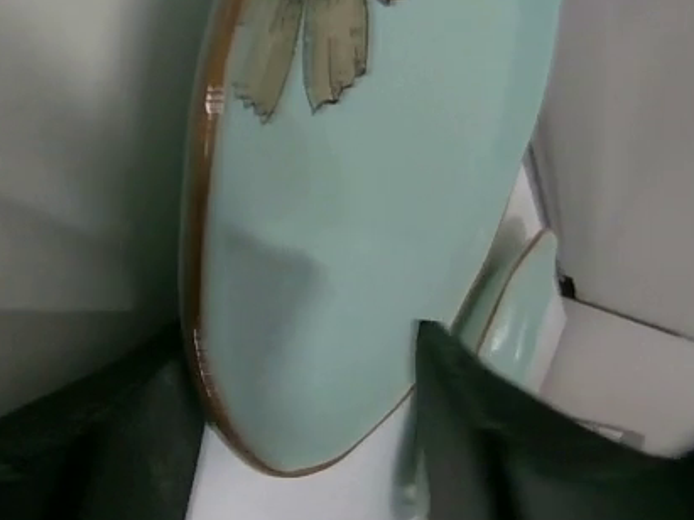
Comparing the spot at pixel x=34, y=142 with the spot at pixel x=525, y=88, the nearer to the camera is the spot at pixel x=34, y=142.
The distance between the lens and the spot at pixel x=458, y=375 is 10.5 cm.
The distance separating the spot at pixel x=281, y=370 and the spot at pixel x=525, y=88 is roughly 14.8 cm.
